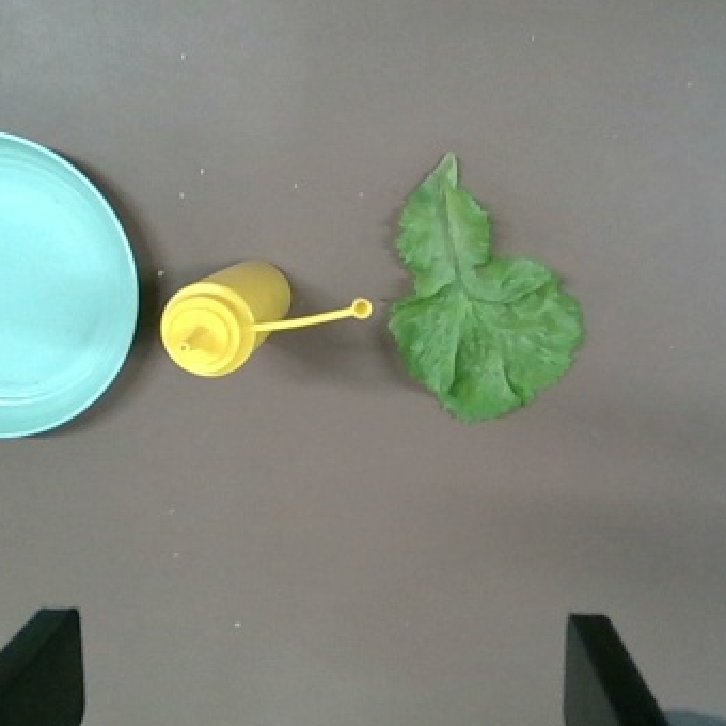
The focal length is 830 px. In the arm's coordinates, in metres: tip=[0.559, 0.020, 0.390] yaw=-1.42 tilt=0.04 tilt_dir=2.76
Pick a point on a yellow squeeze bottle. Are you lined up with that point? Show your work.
Yellow squeeze bottle: pixel (216, 319)
Going straight down, the gripper lands at: (375, 333)
Gap right in the picture ~ -0.071 m
Gap up in the picture ~ 0.031 m
Picture right, in the arm's axes = (cos(yaw), sin(yaw)) = (cos(-1.42), sin(-1.42)) = (0.150, -0.989)
Picture up, in the arm's axes = (-sin(yaw), cos(yaw)) = (0.989, 0.150)
Move = gap right * picture right + gap up * picture up = -0.071 * (0.150, -0.989) + 0.031 * (0.989, 0.150) = (0.020, 0.075) m
Goal = tip + move = (0.559, 0.020) + (0.020, 0.075) = (0.579, 0.095) m
Distance to move = sqrt(0.020**2 + 0.075**2) = 0.078 m
Lined up (within 0.02 m)? 0.078 >= 0.02, so no
